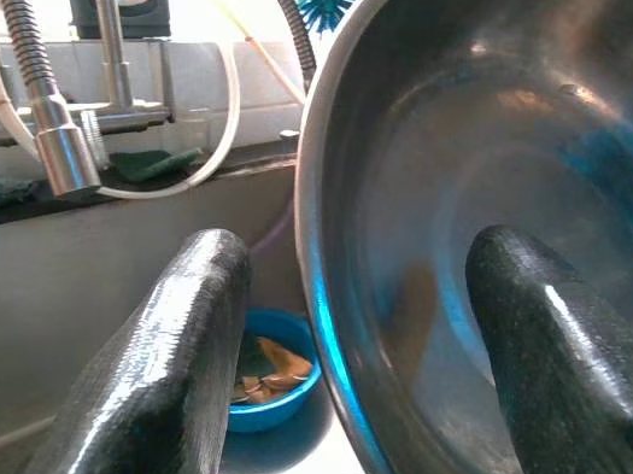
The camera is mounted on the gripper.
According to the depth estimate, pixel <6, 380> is 43.9 centimeters from the camera.
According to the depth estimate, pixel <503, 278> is 8.3 centimeters from the camera.
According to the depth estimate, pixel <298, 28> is 36.8 centimeters from the camera.
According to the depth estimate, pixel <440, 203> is 14.1 centimeters from the camera.
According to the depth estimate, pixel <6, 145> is 39.0 centimeters from the camera.
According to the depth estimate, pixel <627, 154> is 17.5 centimeters from the camera.
